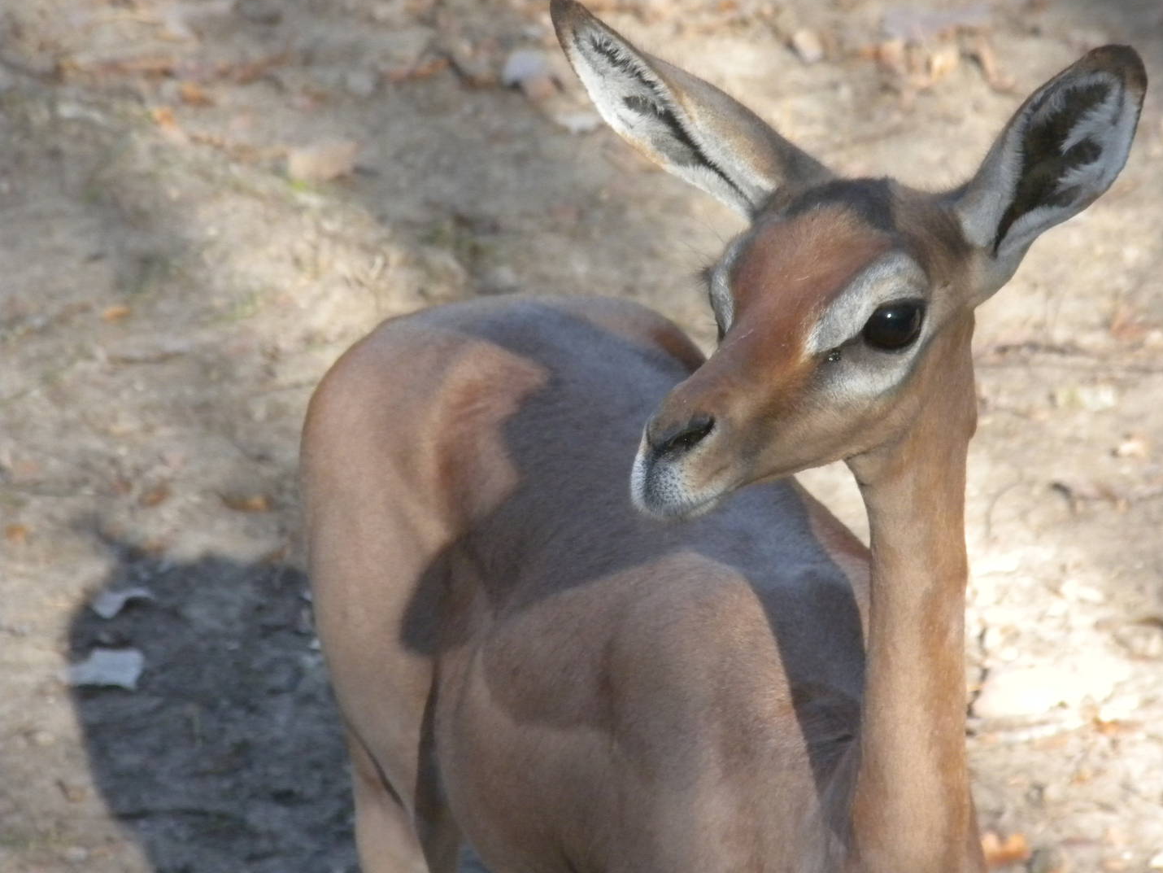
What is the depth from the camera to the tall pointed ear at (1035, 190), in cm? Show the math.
Opposite edges: (967, 243), (1144, 65)
True size across the line of sight ≈ 13.8 cm
Size in pixels = √((1144 − 967)² + (243 − 65)²) = 251 px
Focal length ≈ 9790 px
Distance from the camera = focal length × true size / size in pixels = 9790 × 13.8 / 251 = 538.3 cm
